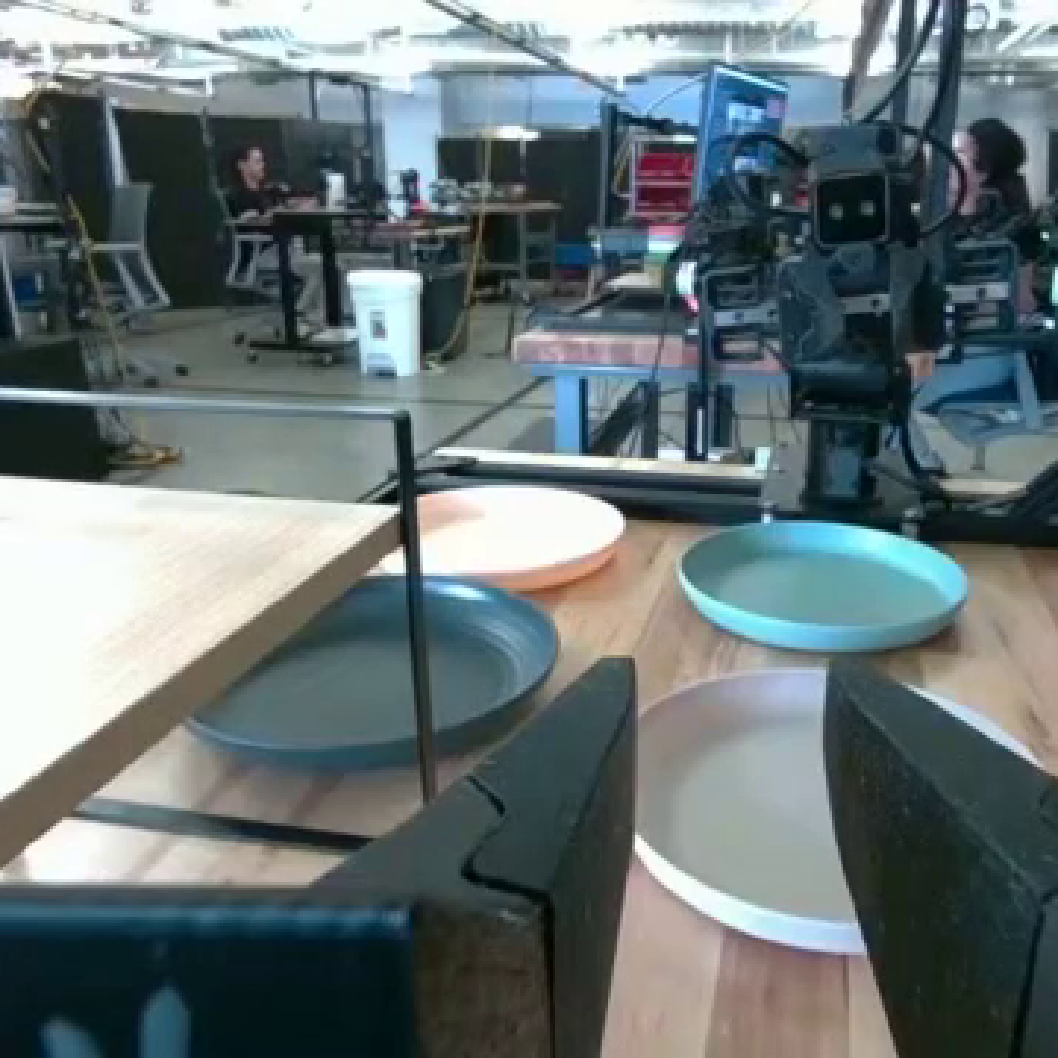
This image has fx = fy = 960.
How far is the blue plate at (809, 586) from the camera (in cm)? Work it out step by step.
Actual span ~ 18.2 cm
Edge pixels: (683, 586), (965, 586)
Apparent span = 965 - 683 = 282 px
Distance from the camera = focal length * actual span / apparent span = 960 * 18.2 / 282 = 62.0 cm
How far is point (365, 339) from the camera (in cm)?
572.6
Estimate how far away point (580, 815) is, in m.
0.067
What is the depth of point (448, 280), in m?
5.701
